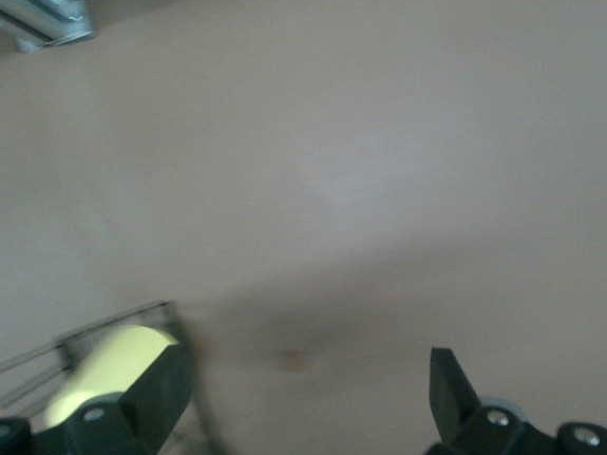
the yellow cup seen at [106, 370] L-R distance from jaws:
0.175 metres left.
depth to the yellow cup seen at [106, 370]:
0.323 metres.
